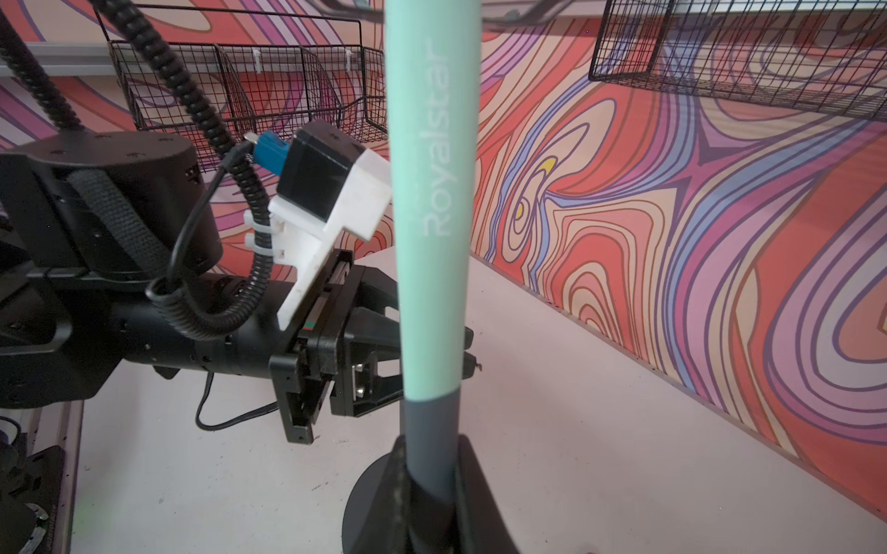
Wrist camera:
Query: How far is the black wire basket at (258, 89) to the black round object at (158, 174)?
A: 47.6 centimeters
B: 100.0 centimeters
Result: A: 47.6 centimeters
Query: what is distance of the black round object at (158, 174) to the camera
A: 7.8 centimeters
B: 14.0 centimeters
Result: B: 14.0 centimeters
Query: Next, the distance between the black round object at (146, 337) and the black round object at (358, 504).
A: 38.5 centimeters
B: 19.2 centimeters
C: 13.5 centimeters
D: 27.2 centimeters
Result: D: 27.2 centimeters
